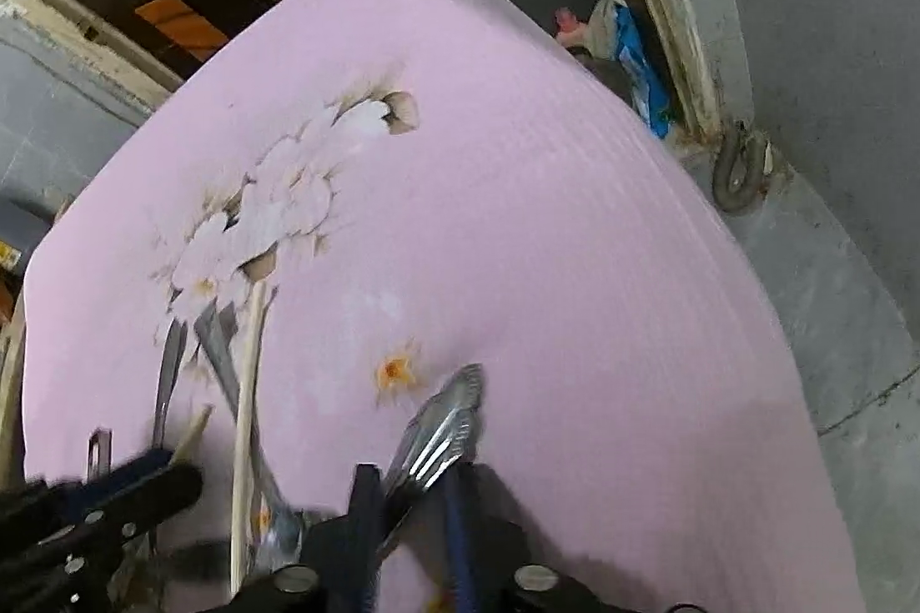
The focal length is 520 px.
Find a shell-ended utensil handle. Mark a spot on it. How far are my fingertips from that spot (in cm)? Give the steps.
Where the fingertips would meet: pixel (409, 492), depth ≈ 12.9 cm
Shell-ended utensil handle: pixel (444, 422), depth ≈ 11.1 cm
Ahead = object depth − fingertip depth = 11.1 − 12.9 = -1.8 cm
Right of the fingertips ≈ 0.8 cm
Down from the fingertips ≈ -2.1 cm
Straight-line distance = √(ahead² + right² + down²) = √((-1.8)² + 0.8² + (-2.1)²) = 2.9 cm
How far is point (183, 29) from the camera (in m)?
1.048
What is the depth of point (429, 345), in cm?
12.4
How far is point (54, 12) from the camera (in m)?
0.443
